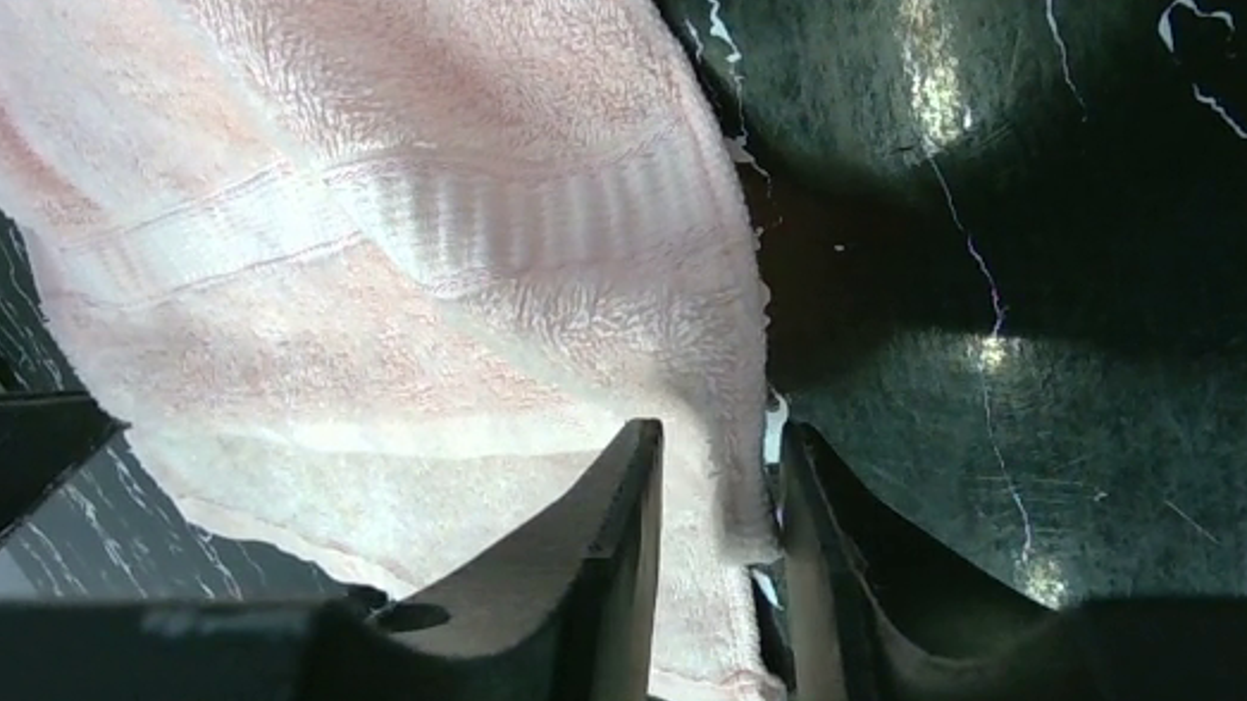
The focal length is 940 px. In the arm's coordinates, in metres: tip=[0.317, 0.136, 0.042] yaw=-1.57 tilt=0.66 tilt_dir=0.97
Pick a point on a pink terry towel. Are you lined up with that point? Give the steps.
Pink terry towel: at (334, 120)
Going straight down, the gripper lands at: (815, 353)
Gap right in the picture ≈ -0.090 m
Gap up in the picture ≈ 0.037 m
Picture right, in the arm's axes = (cos(yaw), sin(yaw)) = (cos(-1.57), sin(-1.57)) = (0.001, -1.000)
Picture up, in the arm's axes = (-sin(yaw), cos(yaw)) = (1.000, 0.001)
Move = gap right × picture right + gap up × picture up = -0.090 × (0.001, -1.000) + 0.037 × (1.000, 0.001) = (0.037, 0.090) m
Goal = tip + move = (0.317, 0.136) + (0.037, 0.090) = (0.354, 0.226) m
Distance to move = √(0.037² + 0.090²) = 0.097 m
Lined up (within 0.02 m)? 0.097 ≥ 0.02, so no
